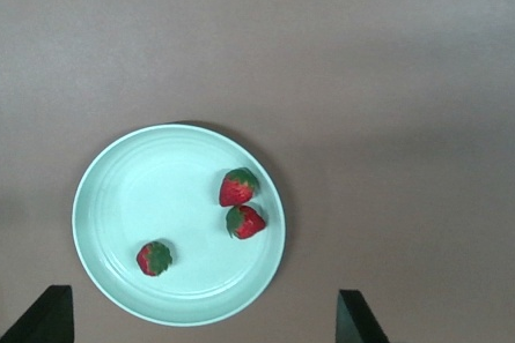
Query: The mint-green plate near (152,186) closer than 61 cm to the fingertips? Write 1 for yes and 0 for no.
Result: 1
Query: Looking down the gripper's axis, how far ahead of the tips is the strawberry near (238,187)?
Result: 23.3 cm.
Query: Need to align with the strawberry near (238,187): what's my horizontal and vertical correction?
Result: Right: 1.4 cm, up: 0.5 cm.
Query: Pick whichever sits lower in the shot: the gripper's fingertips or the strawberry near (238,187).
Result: The gripper's fingertips.
